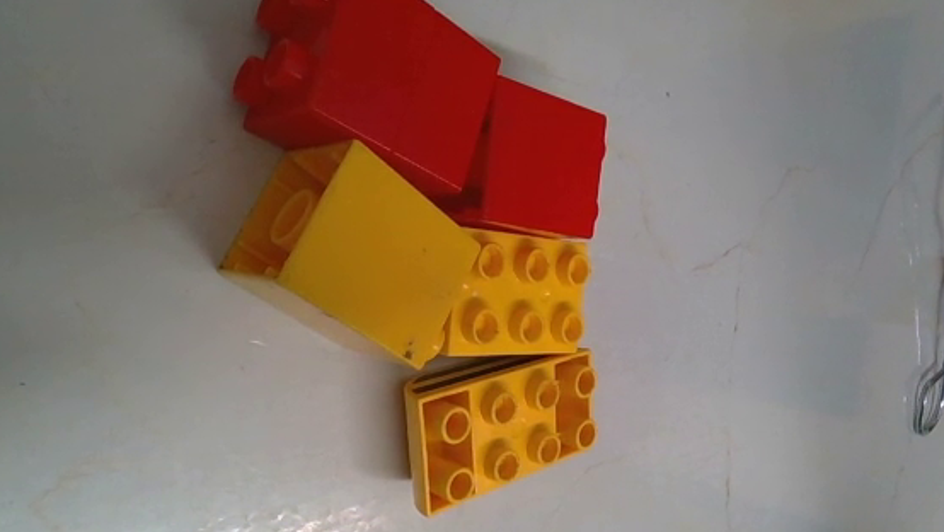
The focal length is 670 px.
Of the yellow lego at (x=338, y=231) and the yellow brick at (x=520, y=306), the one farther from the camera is the yellow brick.
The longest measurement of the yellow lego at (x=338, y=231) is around 5 cm.
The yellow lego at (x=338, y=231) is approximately 3 cm in width.
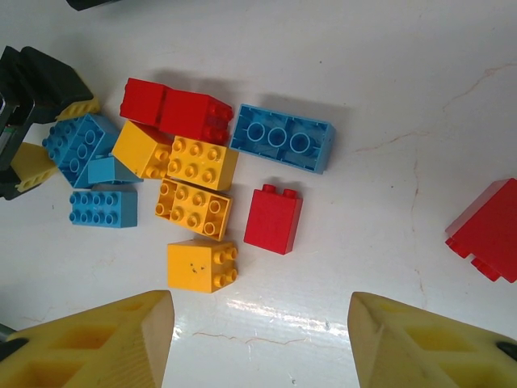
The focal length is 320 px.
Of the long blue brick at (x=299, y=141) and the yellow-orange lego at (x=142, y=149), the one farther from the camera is the yellow-orange lego.
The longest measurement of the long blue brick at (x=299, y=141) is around 7 cm.
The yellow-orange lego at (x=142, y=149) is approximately 4 cm in width.
